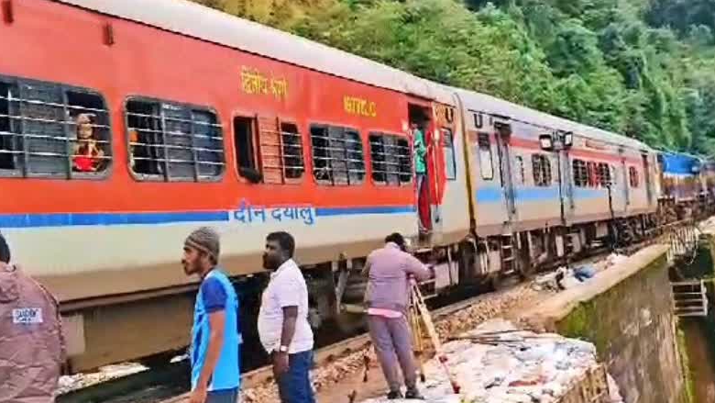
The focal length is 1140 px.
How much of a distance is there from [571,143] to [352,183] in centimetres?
1136

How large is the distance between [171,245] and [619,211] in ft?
68.9

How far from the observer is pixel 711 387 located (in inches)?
834

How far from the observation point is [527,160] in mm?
19433

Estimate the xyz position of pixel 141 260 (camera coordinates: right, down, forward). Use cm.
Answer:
(-156, 43, 833)

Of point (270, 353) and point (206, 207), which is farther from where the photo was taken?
point (206, 207)

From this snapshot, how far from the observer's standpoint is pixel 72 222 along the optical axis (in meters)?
7.63

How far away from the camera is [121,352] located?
28.2ft

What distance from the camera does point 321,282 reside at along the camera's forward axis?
1194 centimetres

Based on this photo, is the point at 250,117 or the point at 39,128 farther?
the point at 250,117

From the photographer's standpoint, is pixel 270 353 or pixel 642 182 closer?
pixel 270 353

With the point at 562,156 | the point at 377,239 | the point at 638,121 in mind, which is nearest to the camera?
the point at 377,239

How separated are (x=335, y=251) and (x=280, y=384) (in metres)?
5.06

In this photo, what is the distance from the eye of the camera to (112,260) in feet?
26.2

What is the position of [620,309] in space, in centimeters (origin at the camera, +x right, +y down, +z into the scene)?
(360, 148, 1553)

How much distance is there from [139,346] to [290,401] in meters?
2.60

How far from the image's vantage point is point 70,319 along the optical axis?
7932 millimetres

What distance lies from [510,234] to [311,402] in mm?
11894

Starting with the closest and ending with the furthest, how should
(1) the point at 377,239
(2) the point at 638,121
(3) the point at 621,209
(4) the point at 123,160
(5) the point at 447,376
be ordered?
(4) the point at 123,160 < (5) the point at 447,376 < (1) the point at 377,239 < (3) the point at 621,209 < (2) the point at 638,121

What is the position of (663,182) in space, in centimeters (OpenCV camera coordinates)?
(967, -61, 3573)

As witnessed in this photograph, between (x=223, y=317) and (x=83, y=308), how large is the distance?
2.58m

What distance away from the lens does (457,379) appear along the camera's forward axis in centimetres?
971

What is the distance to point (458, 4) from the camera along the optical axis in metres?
38.3
